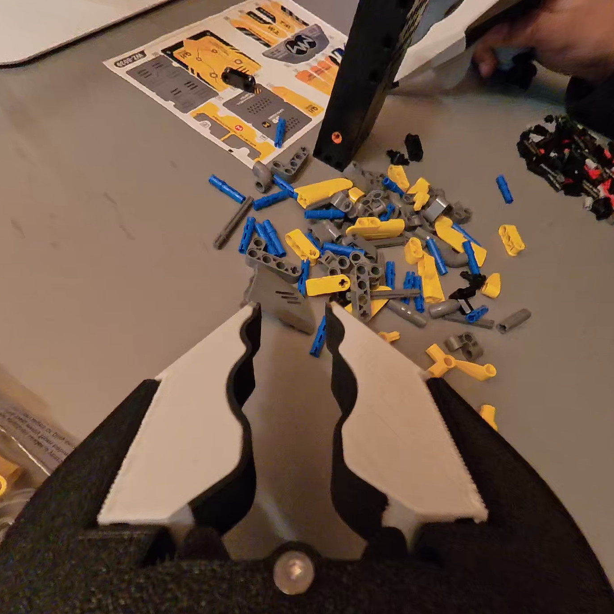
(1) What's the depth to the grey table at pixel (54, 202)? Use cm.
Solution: ~19.2 centimetres.
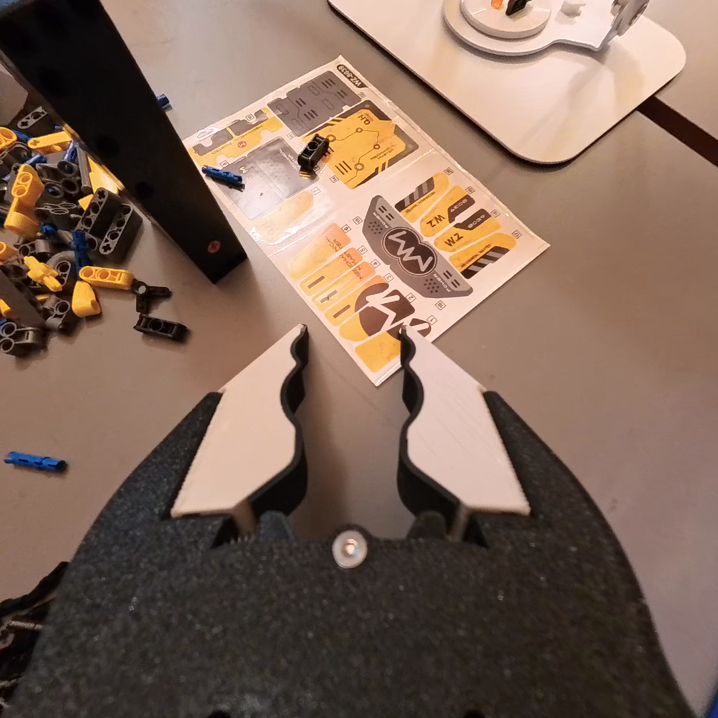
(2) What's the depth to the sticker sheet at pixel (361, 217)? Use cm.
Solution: ~17.5 centimetres.
